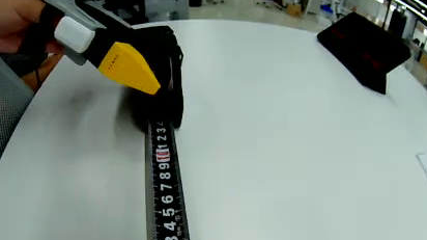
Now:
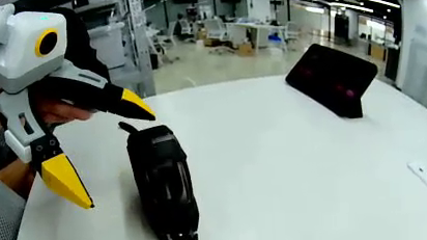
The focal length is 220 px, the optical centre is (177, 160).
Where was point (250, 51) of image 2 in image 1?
[298, 13]
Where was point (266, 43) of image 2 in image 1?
[317, 10]
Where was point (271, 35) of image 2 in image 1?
[323, 5]
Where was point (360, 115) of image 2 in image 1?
[382, 91]
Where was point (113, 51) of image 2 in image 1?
out of view
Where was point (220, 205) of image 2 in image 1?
[207, 117]
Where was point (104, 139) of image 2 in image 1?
hidden
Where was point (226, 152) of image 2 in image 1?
[231, 76]
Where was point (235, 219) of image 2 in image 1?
[218, 133]
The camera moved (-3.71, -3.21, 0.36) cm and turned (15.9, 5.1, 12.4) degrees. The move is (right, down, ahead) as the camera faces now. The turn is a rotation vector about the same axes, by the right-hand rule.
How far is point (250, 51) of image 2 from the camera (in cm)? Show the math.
Same point in image 1: (298, 13)
Lens distortion: too large to triangulate
Depth ≈ 360.4 cm
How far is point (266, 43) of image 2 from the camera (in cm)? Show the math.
Same point in image 1: (317, 10)
Lens distortion: too large to triangulate
Depth ≈ 369.4 cm
